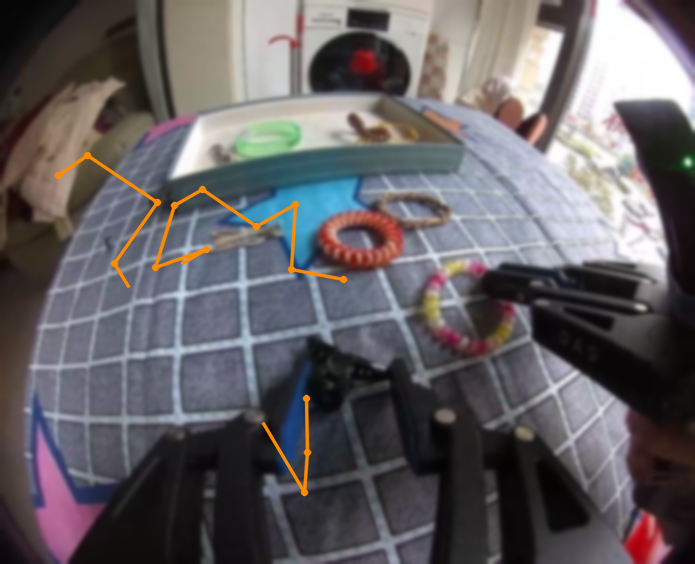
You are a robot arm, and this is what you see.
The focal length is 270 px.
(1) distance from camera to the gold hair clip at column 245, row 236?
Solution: About 6.9 inches.
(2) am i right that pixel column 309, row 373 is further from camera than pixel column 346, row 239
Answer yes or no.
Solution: No
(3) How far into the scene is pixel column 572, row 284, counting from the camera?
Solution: I'd say 4.7 inches.
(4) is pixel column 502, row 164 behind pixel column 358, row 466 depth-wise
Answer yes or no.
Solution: Yes
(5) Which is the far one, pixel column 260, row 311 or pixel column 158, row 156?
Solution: I'd go with pixel column 158, row 156.
